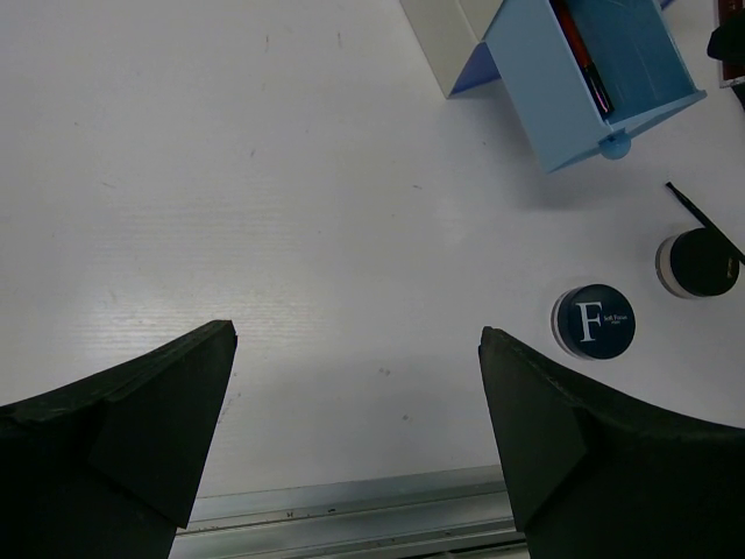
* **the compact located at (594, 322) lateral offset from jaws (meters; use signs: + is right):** 0.190
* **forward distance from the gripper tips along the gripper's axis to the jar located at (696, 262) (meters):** 0.190
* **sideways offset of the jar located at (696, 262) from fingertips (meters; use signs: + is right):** 0.292
